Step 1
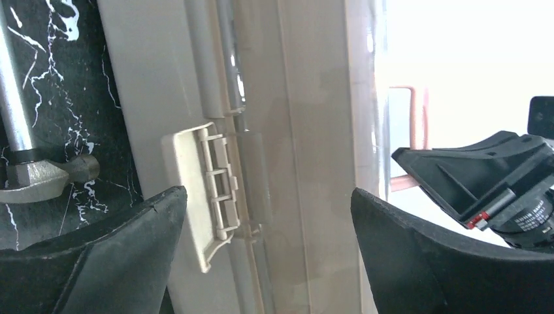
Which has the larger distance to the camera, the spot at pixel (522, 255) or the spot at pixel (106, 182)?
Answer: the spot at pixel (106, 182)
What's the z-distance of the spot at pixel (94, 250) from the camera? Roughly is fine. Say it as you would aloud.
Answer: seven centimetres
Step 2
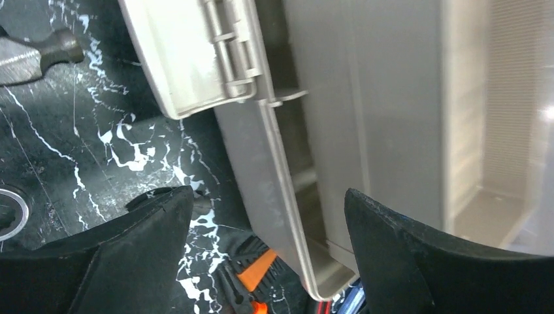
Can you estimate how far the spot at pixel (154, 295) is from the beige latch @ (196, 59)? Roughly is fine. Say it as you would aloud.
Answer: eleven centimetres
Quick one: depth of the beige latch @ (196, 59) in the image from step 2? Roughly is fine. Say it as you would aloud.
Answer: fourteen centimetres
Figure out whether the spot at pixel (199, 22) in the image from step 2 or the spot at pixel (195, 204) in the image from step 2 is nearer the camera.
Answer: the spot at pixel (199, 22) in the image from step 2
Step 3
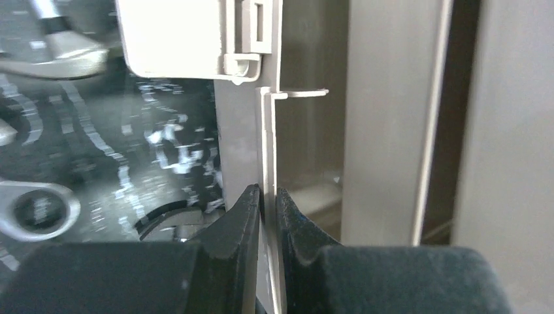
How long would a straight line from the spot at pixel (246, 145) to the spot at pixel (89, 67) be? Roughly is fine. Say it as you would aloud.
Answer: ten centimetres
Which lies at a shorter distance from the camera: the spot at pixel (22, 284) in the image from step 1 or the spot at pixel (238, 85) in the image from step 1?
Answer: the spot at pixel (22, 284) in the image from step 1
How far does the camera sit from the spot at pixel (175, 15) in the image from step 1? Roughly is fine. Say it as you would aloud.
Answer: eighteen centimetres
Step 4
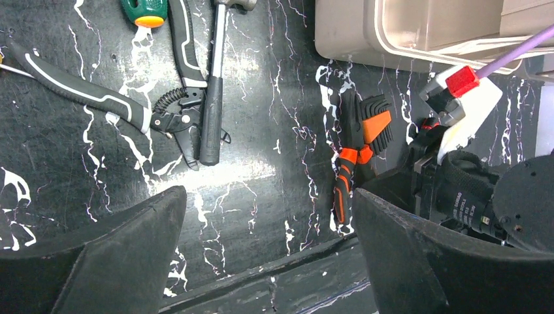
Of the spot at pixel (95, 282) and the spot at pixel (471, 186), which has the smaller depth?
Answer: the spot at pixel (95, 282)
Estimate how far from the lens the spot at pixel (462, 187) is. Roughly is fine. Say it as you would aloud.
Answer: twenty-four centimetres
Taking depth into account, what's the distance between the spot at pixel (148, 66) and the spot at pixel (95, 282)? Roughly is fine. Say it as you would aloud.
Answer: twenty-one centimetres
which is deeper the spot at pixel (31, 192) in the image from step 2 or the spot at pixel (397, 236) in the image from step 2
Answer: the spot at pixel (31, 192) in the image from step 2
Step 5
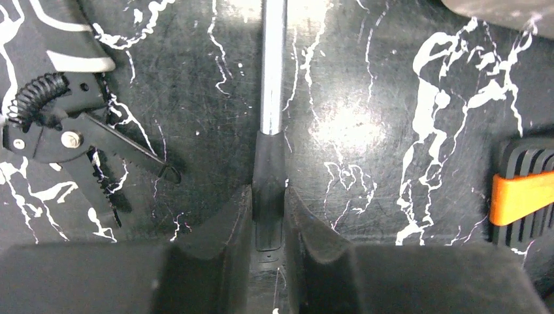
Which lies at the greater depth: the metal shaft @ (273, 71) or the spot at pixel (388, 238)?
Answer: the spot at pixel (388, 238)
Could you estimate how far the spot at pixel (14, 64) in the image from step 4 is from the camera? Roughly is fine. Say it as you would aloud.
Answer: twenty centimetres
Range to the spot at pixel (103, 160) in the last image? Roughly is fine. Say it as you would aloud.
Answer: fourteen centimetres
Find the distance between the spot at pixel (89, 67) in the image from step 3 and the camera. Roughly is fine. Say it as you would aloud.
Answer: sixteen centimetres
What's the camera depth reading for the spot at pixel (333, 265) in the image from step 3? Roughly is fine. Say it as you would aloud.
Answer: three centimetres
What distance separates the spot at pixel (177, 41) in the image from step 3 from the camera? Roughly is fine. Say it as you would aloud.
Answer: eleven centimetres
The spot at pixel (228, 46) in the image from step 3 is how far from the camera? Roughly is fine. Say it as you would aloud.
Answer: twelve centimetres
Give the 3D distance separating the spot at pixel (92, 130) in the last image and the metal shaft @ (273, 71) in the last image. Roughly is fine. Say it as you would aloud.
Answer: eight centimetres
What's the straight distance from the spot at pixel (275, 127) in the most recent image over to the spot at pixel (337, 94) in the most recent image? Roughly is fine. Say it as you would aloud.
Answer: three centimetres
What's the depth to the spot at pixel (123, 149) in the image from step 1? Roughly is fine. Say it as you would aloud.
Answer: twenty-five centimetres
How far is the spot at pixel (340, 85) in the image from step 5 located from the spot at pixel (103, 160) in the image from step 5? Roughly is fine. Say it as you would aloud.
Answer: twelve centimetres
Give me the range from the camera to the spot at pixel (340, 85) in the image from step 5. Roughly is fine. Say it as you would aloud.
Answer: thirteen centimetres
